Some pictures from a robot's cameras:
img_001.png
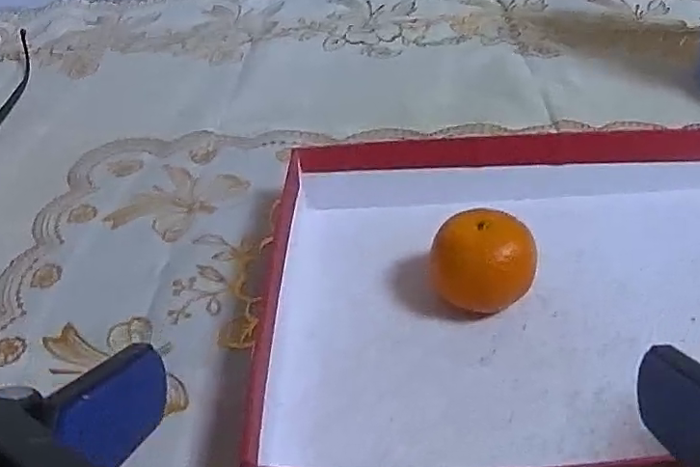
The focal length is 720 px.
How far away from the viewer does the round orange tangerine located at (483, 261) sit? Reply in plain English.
From the lens, the round orange tangerine located at (483, 261) is about 27.8 cm away.
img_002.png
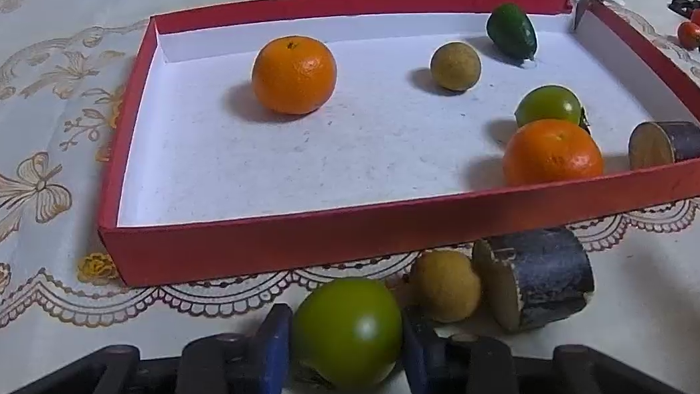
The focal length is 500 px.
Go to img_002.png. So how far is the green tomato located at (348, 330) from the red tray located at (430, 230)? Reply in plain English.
distance from the green tomato located at (348, 330) to the red tray located at (430, 230) is roughly 6.3 cm
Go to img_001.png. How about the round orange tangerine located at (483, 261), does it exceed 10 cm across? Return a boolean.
false
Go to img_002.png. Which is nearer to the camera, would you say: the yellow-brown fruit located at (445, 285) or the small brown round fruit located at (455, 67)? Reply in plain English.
Depth-wise, of the yellow-brown fruit located at (445, 285) and the small brown round fruit located at (455, 67), the nearer is the yellow-brown fruit.
